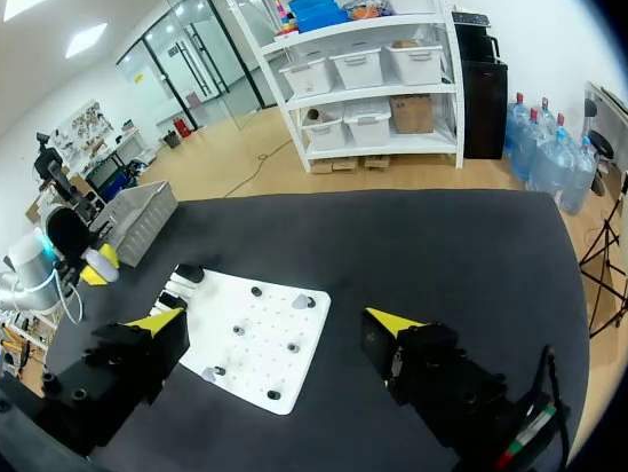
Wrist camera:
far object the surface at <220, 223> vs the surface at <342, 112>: the surface at <342, 112>
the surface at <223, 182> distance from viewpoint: 217 cm
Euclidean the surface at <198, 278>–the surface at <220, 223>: 15 cm
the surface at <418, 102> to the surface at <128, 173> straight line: 424 cm
